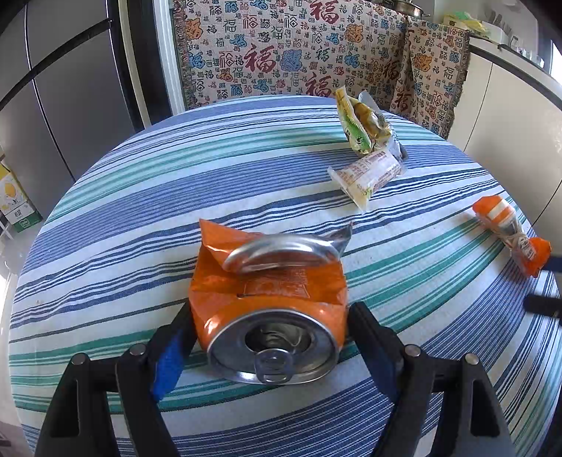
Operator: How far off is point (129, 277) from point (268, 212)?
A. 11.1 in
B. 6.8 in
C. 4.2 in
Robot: C. 4.2 in
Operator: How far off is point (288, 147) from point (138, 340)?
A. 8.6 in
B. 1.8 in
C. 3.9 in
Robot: A. 8.6 in
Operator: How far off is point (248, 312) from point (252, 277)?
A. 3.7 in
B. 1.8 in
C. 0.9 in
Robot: C. 0.9 in
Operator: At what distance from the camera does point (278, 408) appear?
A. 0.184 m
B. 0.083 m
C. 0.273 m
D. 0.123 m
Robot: B. 0.083 m
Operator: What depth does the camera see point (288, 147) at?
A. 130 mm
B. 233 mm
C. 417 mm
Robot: B. 233 mm
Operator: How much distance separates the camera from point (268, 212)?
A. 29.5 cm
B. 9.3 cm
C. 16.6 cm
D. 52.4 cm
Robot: C. 16.6 cm
